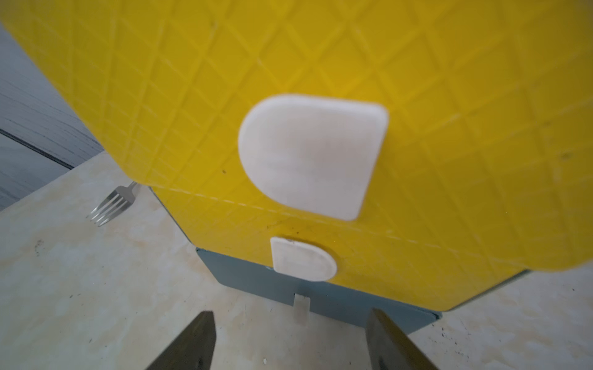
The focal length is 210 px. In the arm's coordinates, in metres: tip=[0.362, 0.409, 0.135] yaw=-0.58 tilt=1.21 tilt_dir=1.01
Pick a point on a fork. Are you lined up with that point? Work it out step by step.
Fork: pixel (120, 199)
Where the gripper would land if lowered straight down: (298, 356)
Offset right in the image ≈ -0.248 m
Offset up in the image ≈ 0.164 m
Image right, in the arm's axes = (cos(yaw), sin(yaw)) = (cos(-0.58), sin(-0.58)) = (0.836, -0.548)
Image up, in the arm's axes = (-sin(yaw), cos(yaw)) = (0.548, 0.836)
Move = offset right × image right + offset up × image up = -0.248 × (0.836, -0.548) + 0.164 × (0.548, 0.836) = (-0.117, 0.273) m
Goal = tip + move = (0.362, 0.409) + (-0.117, 0.273) = (0.245, 0.682) m
Length of the move = √((-0.117)² + 0.273²) = 0.297 m
Lined up (within 0.02 m)? 0.297 ≥ 0.02, so no
